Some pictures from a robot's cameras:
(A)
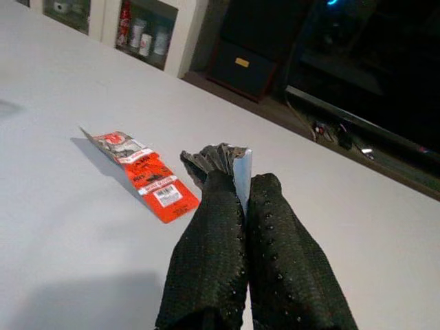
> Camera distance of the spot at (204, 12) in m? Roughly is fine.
1.01
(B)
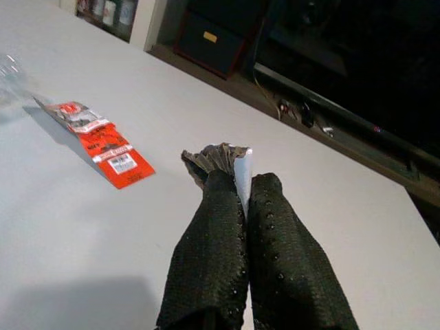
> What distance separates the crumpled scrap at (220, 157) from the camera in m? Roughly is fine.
0.09
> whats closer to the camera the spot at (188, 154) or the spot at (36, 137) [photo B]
spot at (188, 154)
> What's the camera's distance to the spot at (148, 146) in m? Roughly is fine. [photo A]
0.36
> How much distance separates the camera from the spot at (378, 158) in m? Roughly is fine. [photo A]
0.98
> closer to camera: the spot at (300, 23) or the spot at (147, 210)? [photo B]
spot at (147, 210)
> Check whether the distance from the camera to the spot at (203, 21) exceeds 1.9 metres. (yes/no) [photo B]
no
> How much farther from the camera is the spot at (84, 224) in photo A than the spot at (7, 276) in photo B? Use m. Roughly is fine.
0.05
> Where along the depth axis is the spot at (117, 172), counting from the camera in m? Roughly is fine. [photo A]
0.29
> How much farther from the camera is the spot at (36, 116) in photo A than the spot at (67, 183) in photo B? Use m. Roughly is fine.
0.07
